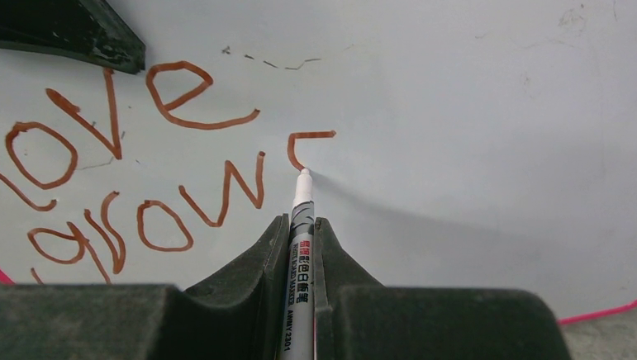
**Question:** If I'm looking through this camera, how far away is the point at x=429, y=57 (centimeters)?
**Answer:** Approximately 15.8 cm.

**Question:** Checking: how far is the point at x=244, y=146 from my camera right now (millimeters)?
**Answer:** Approximately 178 mm.

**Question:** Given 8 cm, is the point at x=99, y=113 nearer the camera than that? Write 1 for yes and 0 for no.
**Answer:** 0

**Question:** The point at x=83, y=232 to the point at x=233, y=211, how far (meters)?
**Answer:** Approximately 0.086 m.

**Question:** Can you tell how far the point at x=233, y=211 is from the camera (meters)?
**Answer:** Approximately 0.199 m.

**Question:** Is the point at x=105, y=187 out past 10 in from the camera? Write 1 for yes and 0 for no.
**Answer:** 0

